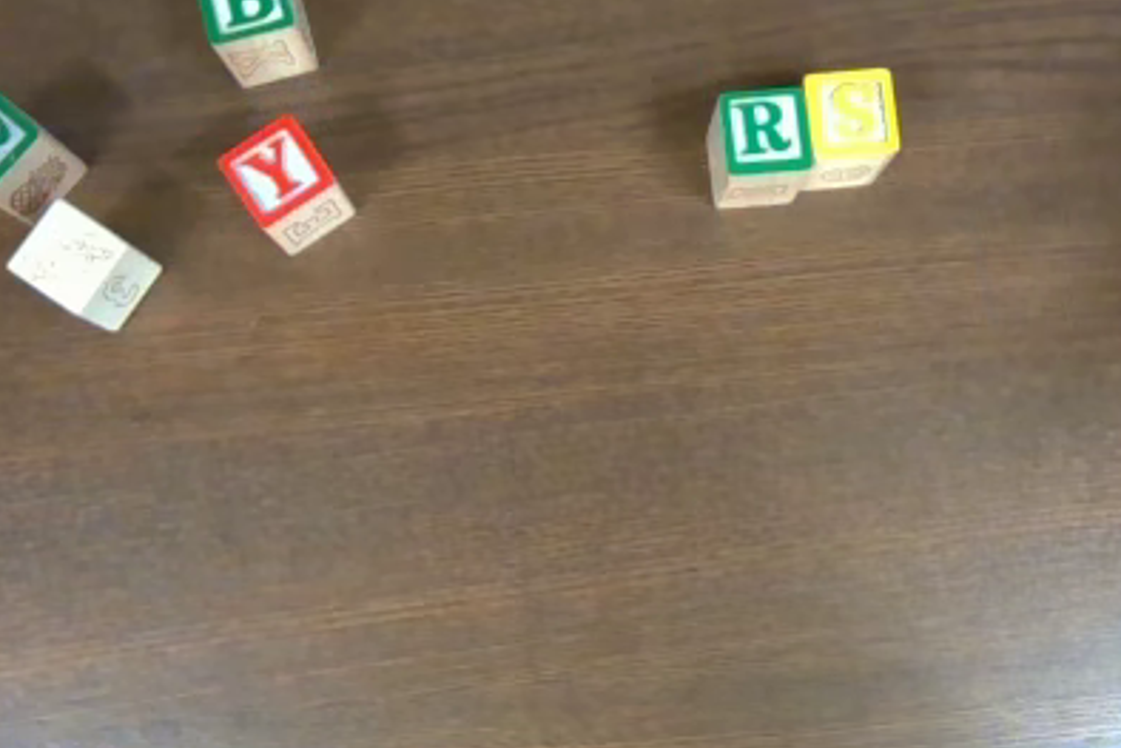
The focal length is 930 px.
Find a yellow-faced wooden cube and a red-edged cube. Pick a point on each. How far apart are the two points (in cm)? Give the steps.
Yellow-faced wooden cube: at (849, 95), depth ≈ 31.7 cm
Red-edged cube: at (280, 177), depth ≈ 31.0 cm
Offset in the image plane ≈ 19.6 cm
Depth offset = 31.7 - 31.0 = 0.7 cm
Distance = √(offset in the image plane² + depth offset²) = √(19.6² + 0.7²) = 19.6 cm
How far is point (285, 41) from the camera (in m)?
0.323
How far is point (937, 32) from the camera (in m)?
0.352
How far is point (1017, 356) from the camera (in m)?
0.344
